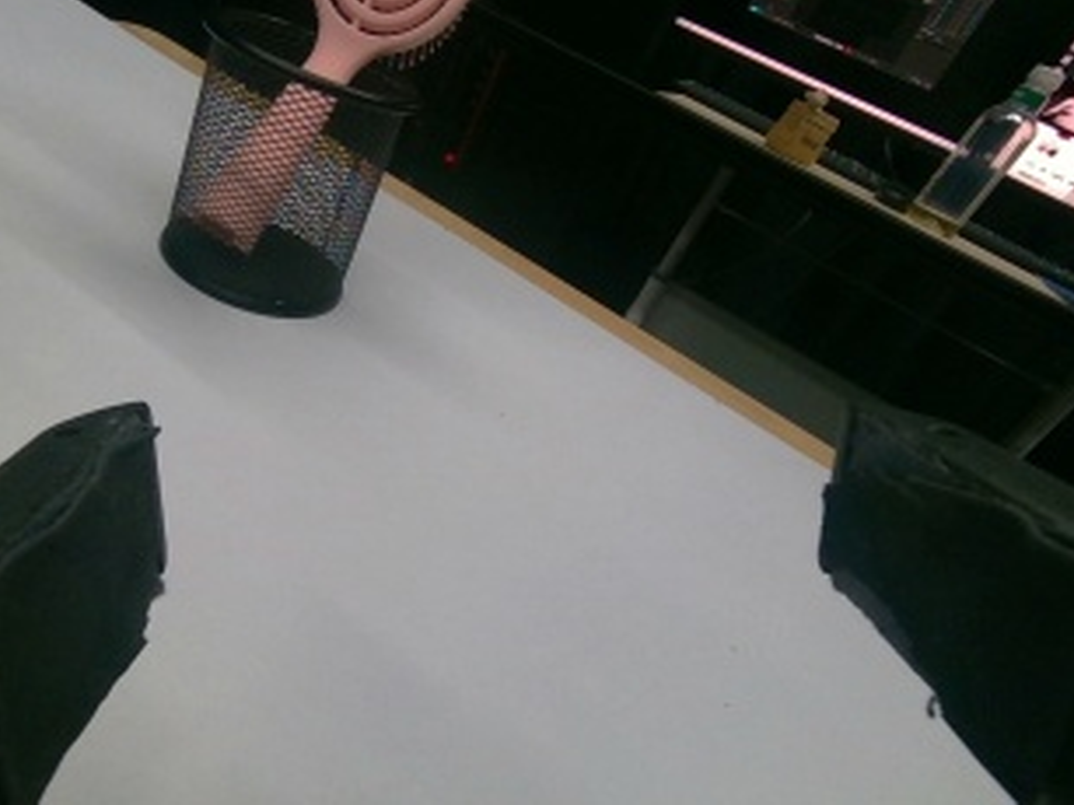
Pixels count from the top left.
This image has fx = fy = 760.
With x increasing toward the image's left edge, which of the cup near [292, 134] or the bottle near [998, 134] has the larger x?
the cup
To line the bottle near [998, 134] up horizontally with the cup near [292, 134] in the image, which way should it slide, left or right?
left
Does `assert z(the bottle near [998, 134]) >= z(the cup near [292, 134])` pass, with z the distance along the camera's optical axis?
yes
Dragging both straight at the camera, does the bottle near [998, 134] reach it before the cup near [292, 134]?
no
